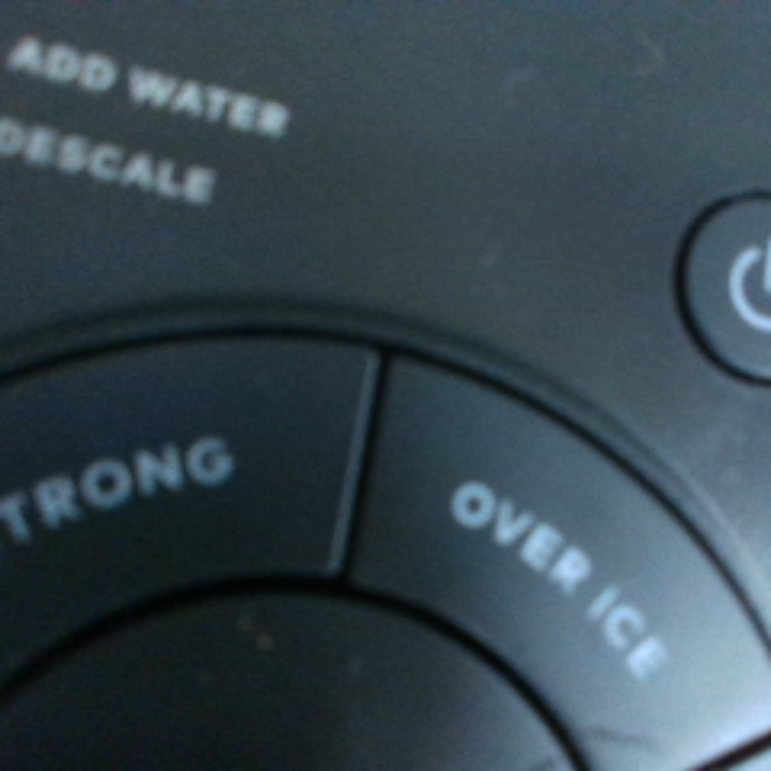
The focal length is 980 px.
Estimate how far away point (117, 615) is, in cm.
5.0
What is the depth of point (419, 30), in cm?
5.9
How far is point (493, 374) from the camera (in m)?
0.06
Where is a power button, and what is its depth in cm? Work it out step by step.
Location: (769, 290)
Edge pixels: (767, 197), (767, 380)
Size in the image = 380 - 197 = 183 px
Actual size ~ 1.2 cm
Distance from the camera = focal length * actual size / size in the image = 980 * 1.2 / 183 = 6.4 cm
